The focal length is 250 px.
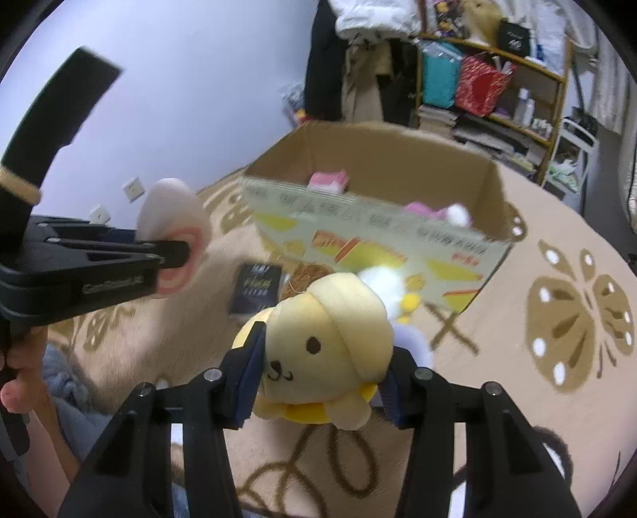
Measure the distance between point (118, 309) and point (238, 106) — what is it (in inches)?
42.22

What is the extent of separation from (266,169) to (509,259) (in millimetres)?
319

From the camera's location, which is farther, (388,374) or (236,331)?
(236,331)

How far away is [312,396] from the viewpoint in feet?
0.293

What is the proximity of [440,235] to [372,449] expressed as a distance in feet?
0.571

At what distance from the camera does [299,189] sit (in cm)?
18.6

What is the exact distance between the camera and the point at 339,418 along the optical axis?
0.089 metres

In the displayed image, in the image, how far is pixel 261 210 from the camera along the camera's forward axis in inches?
9.12

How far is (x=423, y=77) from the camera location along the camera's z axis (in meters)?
0.787

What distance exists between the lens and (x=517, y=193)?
1.104 ft

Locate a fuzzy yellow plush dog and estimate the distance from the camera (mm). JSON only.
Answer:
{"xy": [331, 347], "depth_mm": 87}

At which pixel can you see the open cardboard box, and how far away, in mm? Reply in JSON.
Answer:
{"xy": [370, 235], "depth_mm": 193}

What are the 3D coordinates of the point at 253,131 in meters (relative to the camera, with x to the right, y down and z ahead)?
(-0.328, -0.670, 1.082)

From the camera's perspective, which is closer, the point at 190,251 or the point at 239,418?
the point at 239,418

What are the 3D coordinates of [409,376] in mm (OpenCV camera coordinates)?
(33, 40, 77)

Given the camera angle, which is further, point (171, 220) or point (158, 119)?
point (158, 119)

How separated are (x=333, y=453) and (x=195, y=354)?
15.9 cm

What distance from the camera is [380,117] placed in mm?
1009

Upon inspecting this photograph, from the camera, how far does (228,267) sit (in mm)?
279
